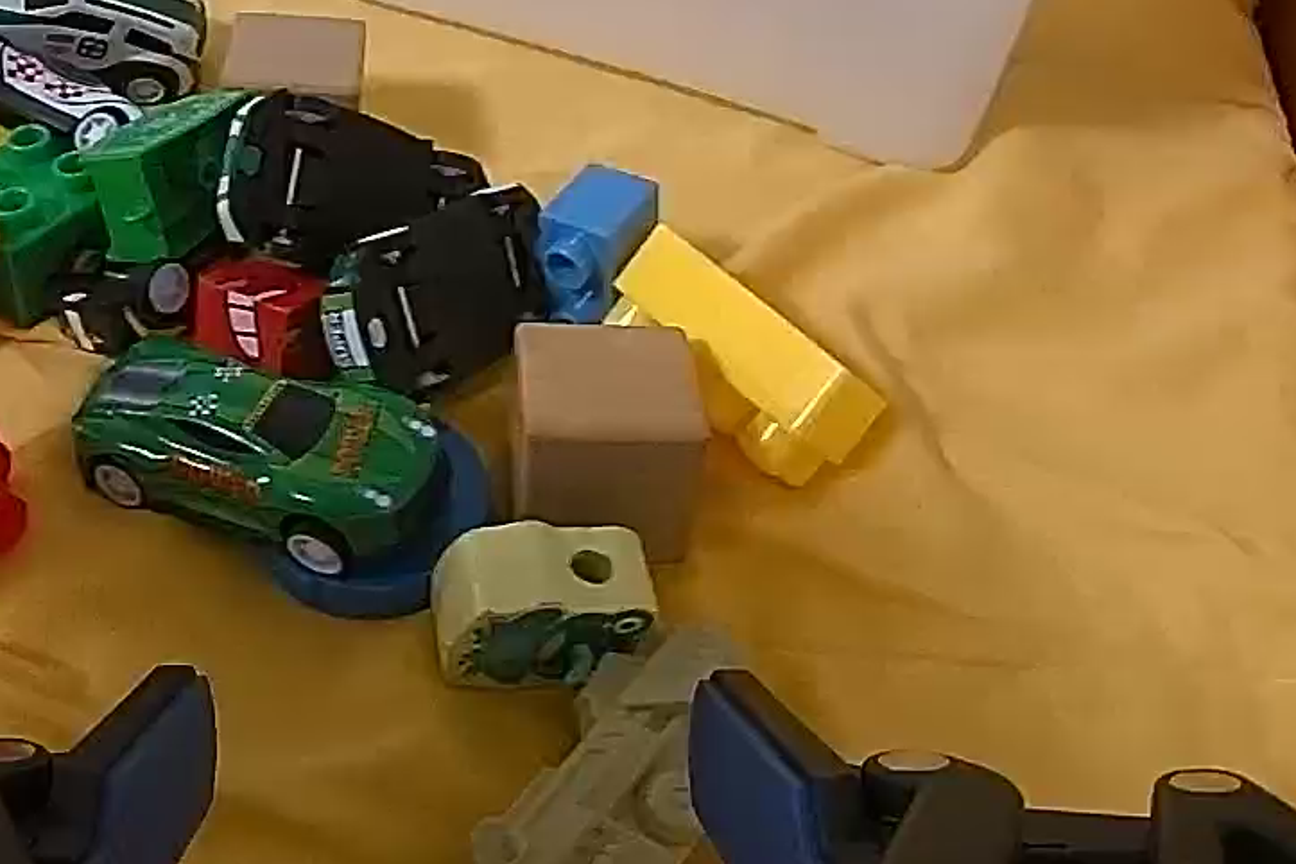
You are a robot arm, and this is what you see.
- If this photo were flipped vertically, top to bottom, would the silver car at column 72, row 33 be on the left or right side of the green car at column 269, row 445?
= left
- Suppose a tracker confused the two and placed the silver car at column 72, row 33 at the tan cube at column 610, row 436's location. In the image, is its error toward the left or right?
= right
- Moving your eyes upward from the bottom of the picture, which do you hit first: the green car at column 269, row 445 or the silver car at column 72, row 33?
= the green car
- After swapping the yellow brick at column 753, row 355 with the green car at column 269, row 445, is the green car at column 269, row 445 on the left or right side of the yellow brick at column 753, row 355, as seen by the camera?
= right
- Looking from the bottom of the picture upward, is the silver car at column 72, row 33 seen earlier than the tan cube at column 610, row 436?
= no
